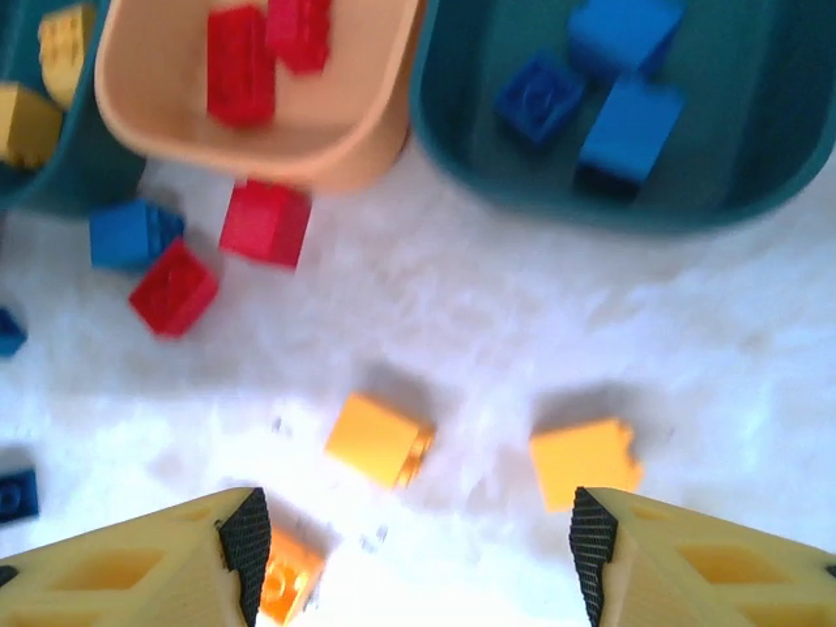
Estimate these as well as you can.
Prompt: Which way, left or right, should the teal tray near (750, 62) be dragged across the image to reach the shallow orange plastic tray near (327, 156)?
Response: left

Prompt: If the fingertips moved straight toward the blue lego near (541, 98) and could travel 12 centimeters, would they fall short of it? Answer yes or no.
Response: yes

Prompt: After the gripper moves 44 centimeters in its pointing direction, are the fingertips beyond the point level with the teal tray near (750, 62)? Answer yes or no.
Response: yes

